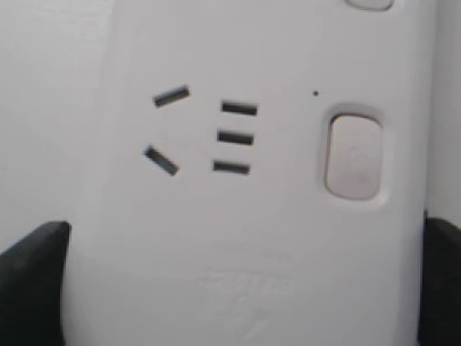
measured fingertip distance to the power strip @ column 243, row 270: 0.017 meters
